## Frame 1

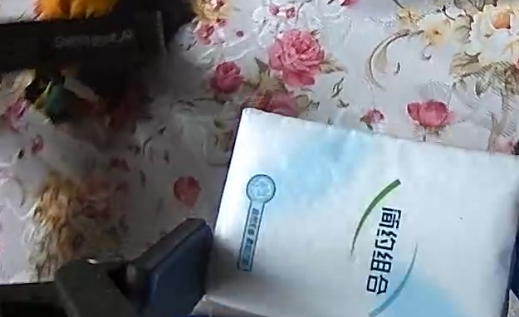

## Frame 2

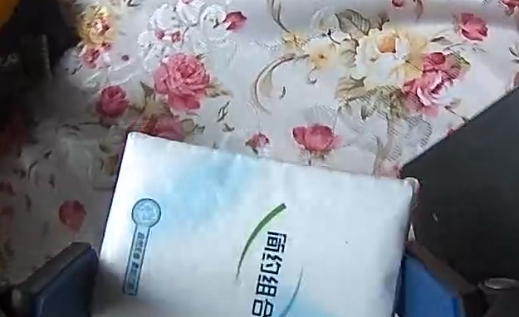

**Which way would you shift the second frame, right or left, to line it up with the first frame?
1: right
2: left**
1: right

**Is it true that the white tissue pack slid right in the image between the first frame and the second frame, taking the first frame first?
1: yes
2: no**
2: no

